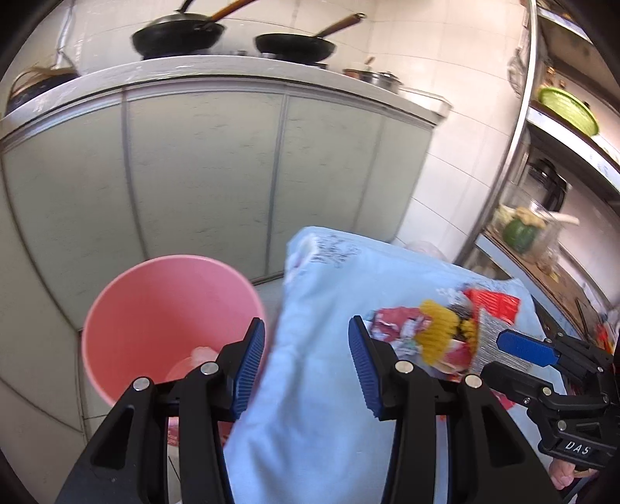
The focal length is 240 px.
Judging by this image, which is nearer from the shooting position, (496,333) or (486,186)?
(496,333)

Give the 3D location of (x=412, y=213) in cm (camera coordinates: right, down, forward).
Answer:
(54.7, -25.9, 114.9)

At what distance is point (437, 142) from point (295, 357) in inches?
44.20

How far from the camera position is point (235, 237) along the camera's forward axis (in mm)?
707

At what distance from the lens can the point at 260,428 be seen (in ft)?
0.520

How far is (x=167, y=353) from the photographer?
34.9cm

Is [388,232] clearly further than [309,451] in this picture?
Yes

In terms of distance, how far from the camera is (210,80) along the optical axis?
38.3cm

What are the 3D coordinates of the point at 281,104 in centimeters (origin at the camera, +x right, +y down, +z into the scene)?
(-6.9, -40.8, 51.2)

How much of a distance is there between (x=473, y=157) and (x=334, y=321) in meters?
0.992

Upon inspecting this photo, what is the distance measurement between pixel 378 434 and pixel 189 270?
302 millimetres

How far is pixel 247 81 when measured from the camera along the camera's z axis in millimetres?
428

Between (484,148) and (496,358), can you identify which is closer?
(496,358)

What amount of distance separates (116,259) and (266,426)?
616mm

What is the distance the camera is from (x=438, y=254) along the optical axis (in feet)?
3.394

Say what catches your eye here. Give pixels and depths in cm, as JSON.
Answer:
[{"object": "pink bin", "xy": [170, 310], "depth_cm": 32.2}]

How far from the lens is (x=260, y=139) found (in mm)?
552

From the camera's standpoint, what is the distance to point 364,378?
8.6cm
